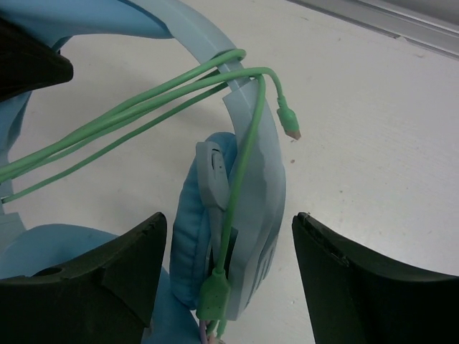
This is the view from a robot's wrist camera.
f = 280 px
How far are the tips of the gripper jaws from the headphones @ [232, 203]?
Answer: 2.0 cm
